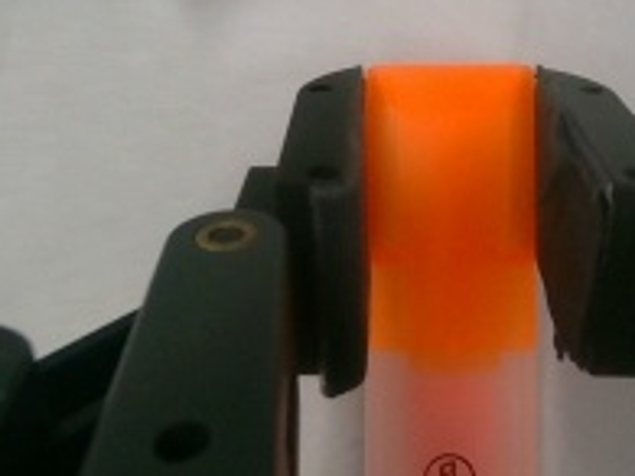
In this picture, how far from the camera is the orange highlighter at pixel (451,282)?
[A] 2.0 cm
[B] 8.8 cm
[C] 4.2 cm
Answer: [B] 8.8 cm
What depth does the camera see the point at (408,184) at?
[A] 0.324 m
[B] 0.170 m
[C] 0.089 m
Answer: [C] 0.089 m
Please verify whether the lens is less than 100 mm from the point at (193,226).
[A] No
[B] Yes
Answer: [B] Yes
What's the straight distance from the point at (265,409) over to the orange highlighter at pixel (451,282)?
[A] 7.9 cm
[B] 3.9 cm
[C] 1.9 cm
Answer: [B] 3.9 cm
